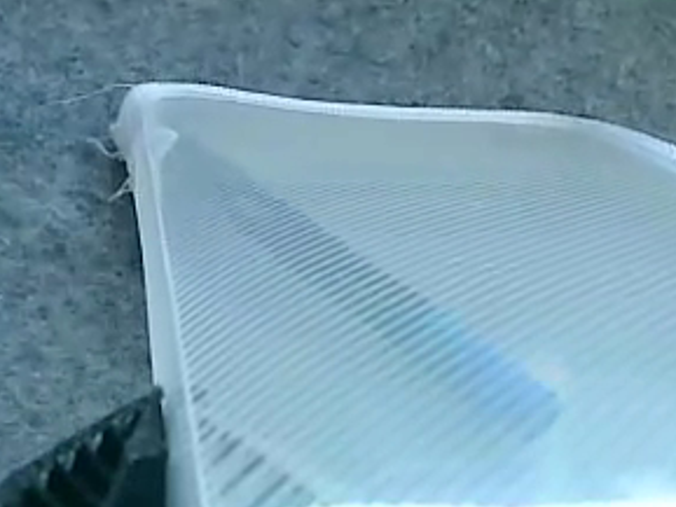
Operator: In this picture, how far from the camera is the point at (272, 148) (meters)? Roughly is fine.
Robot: That's 0.28m.
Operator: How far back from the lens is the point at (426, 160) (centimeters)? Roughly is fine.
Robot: The depth is 26cm.
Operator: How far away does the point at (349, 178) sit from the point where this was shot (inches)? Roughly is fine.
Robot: That's 10in.
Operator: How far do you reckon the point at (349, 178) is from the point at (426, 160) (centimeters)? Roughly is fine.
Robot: Estimated: 2cm.
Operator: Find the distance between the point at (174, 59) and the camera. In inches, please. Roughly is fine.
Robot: 11in from the camera.
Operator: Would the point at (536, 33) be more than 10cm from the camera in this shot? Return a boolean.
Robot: True
